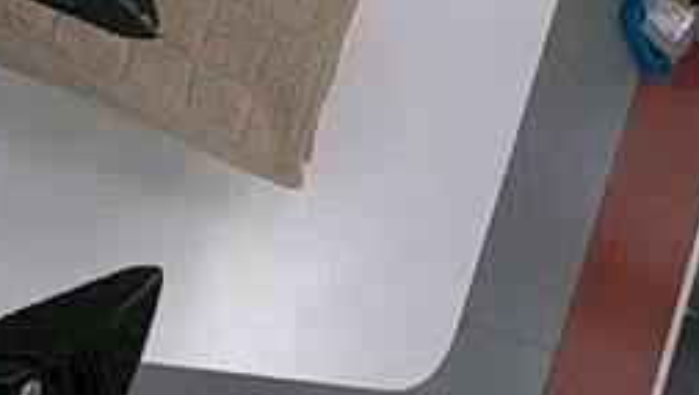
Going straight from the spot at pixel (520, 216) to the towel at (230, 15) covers 5 feet.
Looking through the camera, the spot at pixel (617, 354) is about 7 feet away.
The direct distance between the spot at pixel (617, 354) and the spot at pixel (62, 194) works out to 8 feet.
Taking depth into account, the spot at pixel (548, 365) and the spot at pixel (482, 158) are 6 feet apart.
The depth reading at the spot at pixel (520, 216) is 6 feet.
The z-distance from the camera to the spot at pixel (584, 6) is 6 feet.
